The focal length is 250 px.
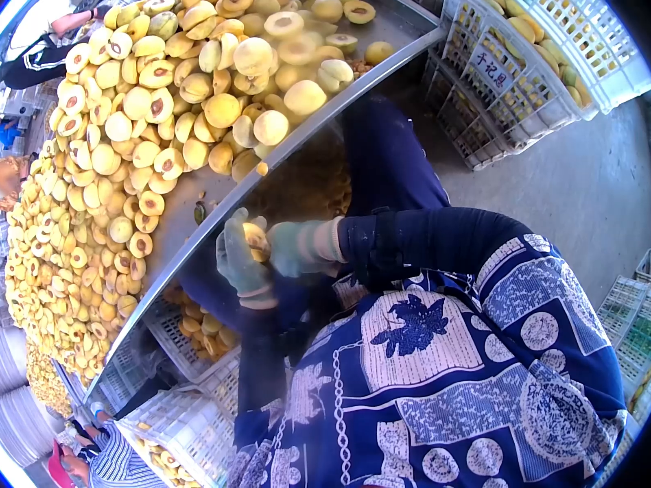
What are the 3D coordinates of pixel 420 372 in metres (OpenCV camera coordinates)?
(0.078, 0.103, 0.172)

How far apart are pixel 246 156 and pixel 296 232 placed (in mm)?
195

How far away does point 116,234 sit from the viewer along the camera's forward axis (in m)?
0.43

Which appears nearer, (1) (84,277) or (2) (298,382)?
(2) (298,382)

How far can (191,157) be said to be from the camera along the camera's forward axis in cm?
39.5

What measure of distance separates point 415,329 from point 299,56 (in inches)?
16.69

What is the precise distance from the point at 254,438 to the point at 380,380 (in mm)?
178

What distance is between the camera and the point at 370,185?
408 mm

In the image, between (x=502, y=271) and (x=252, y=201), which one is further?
(x=252, y=201)

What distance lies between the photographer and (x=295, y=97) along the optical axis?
13.18 inches

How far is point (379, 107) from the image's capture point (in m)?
0.37

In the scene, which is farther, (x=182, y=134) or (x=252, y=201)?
(x=252, y=201)

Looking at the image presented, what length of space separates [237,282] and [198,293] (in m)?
0.18

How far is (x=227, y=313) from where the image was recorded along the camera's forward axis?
0.44 m

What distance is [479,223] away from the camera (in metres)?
0.21

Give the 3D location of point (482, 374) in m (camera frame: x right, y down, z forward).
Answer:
(0.116, 0.094, 0.136)

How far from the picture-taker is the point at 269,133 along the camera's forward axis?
0.35m

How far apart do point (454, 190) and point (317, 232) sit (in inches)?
25.60

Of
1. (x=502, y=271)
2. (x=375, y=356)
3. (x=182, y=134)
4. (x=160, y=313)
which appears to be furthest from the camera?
(x=160, y=313)

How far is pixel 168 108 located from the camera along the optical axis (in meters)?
0.34

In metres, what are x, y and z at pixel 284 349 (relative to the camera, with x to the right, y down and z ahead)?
(-0.061, 0.161, 0.354)

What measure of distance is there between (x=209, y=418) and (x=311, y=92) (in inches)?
35.68

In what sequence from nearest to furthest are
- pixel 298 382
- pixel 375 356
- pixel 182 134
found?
pixel 375 356 < pixel 298 382 < pixel 182 134
